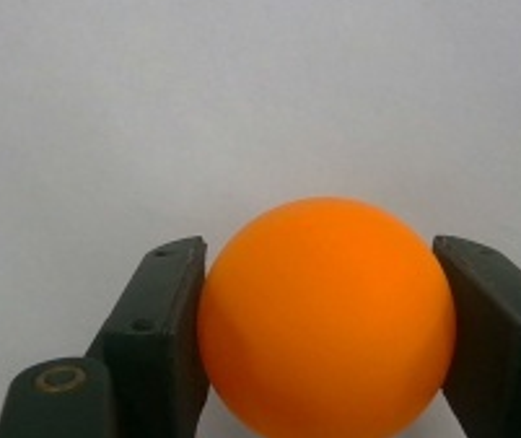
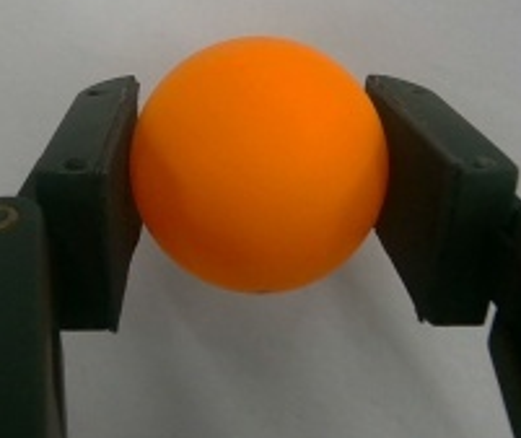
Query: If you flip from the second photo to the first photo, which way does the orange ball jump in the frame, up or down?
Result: Down.
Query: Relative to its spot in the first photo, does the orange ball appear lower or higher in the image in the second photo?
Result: Higher.
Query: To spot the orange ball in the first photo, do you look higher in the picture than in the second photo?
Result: No.
